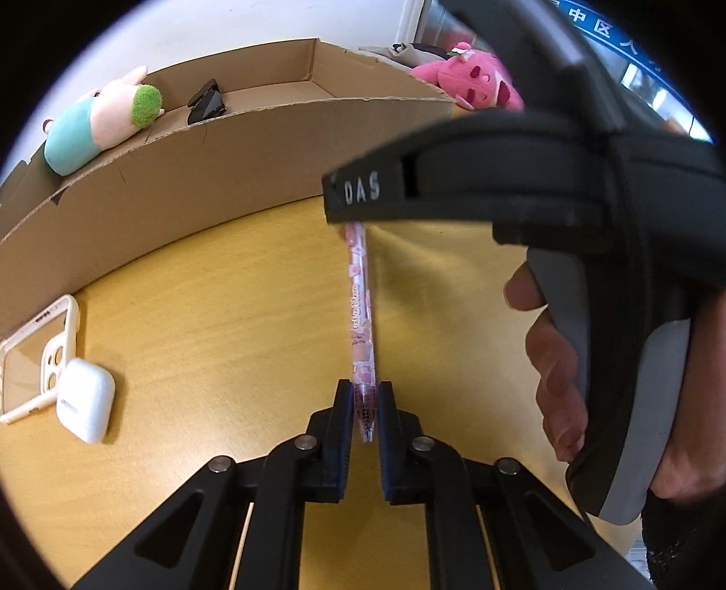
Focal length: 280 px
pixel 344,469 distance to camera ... 7 cm
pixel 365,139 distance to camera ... 15 cm
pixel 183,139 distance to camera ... 9 cm
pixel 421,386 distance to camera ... 13 cm
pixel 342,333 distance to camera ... 14 cm
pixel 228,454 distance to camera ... 10 cm
